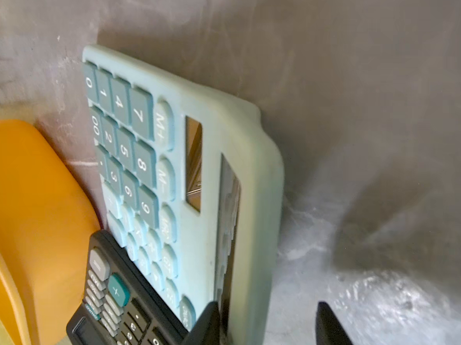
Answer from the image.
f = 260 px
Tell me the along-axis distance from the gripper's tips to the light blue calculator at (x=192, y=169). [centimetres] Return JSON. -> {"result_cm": 2.8}
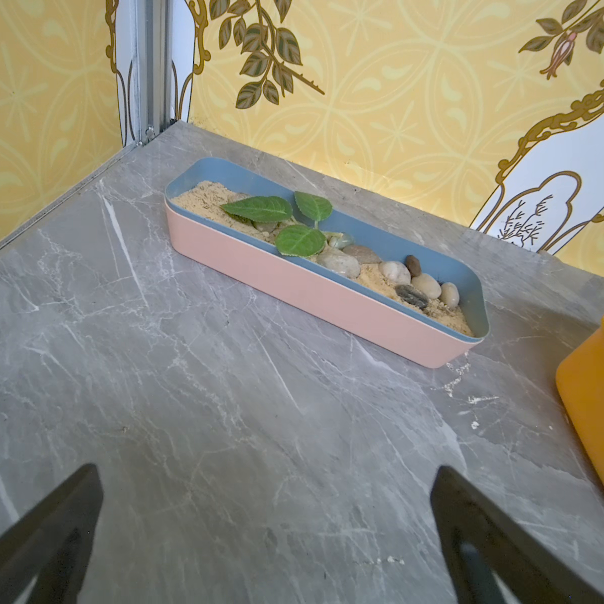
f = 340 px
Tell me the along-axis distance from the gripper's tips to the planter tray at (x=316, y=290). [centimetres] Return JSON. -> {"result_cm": 16.6}
